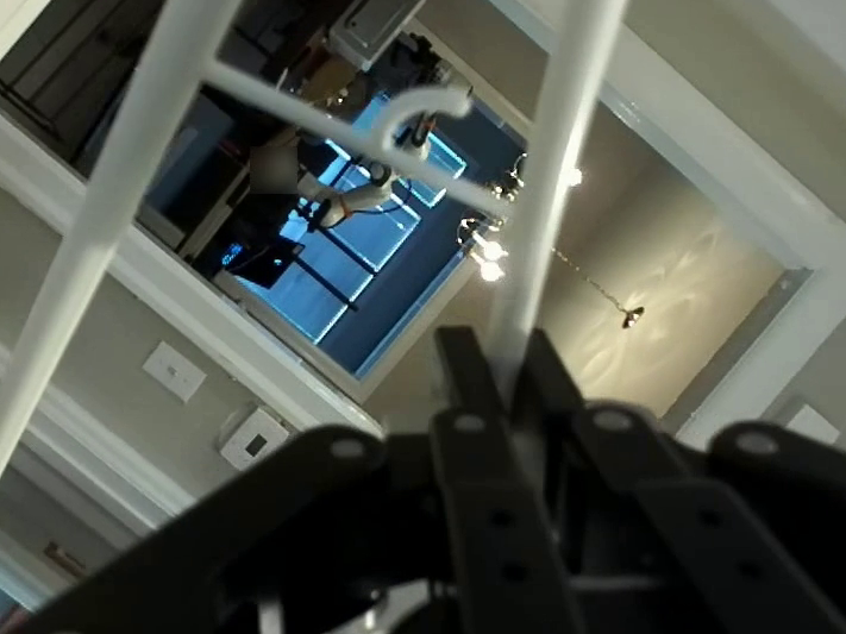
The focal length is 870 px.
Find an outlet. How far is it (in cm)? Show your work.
Location: (176, 374)
Edge pixels: (151, 353), (197, 389)
Span in pixels = sqrt((197 - 151)**2 + (389 - 353)**2) = 58 px
True span ~ 11.4 cm
Depth = focal length * true span / span in pixels = 870 * 11.4 / 58 = 171.0 cm
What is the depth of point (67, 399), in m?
1.694
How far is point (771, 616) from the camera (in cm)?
8.1
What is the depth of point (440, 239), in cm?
437.2
